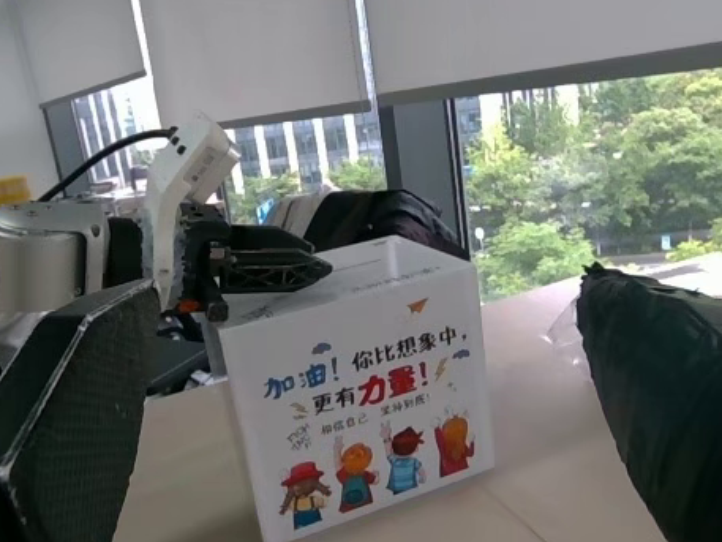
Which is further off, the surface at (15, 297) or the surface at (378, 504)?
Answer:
the surface at (378, 504)
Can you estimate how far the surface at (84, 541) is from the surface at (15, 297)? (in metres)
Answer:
about 0.262 m
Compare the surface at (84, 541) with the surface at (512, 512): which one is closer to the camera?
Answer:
the surface at (84, 541)
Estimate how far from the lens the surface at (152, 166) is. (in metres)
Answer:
about 0.312 m
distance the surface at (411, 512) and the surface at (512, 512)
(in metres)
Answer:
about 0.059 m
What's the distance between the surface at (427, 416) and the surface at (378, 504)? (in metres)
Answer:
about 0.064 m
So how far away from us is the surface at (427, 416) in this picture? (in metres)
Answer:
about 0.375 m
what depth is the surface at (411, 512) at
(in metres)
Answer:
about 0.387 m
